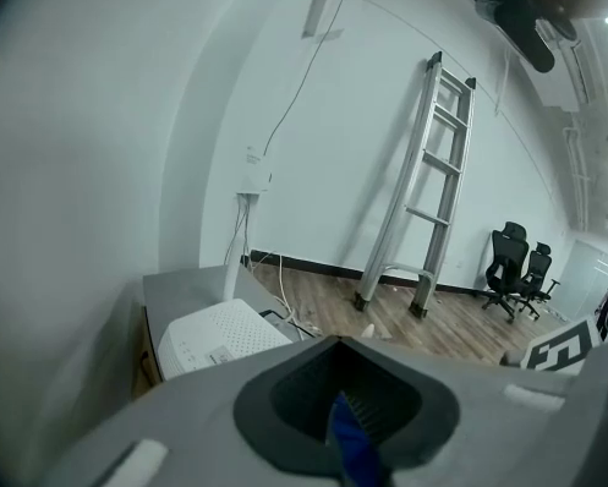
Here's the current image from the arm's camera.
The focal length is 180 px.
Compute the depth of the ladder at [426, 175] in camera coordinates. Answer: 118.9 cm
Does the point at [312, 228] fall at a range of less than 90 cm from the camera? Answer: no
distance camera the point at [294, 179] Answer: 110.8 cm
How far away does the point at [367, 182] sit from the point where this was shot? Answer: 116.2 cm
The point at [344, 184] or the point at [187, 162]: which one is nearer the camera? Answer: the point at [187, 162]
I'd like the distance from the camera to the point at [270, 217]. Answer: 117.2 cm
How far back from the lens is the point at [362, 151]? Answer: 108.5 cm
